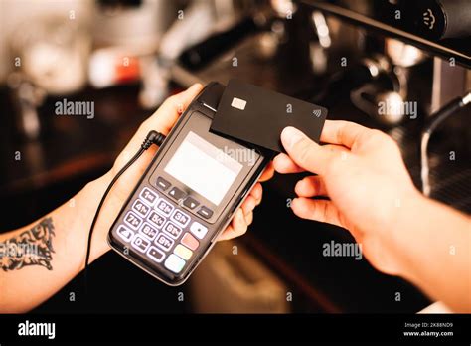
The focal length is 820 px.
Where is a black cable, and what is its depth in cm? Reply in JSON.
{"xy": [141, 150], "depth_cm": 70.3}
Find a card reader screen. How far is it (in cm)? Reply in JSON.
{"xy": [204, 168], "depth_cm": 69.8}
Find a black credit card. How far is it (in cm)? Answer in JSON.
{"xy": [264, 115], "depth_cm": 67.3}
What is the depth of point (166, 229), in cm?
69.6
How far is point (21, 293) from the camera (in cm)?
75.7
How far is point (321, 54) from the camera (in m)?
0.958
